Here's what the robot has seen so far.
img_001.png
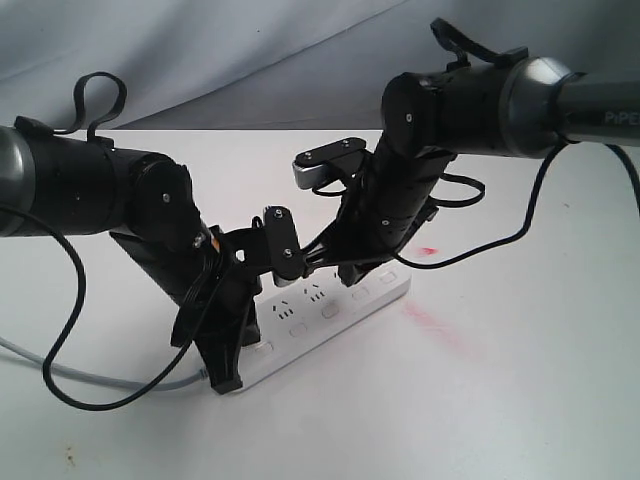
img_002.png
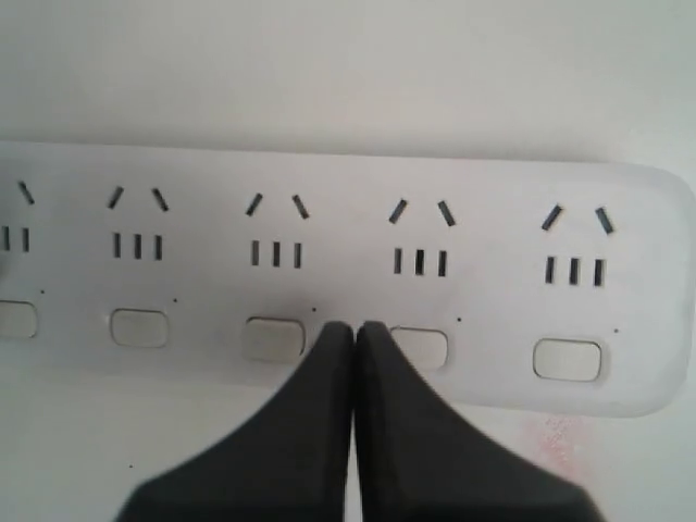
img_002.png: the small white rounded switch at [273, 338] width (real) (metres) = 0.013
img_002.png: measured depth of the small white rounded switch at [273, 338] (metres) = 0.162
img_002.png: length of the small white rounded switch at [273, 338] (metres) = 0.019
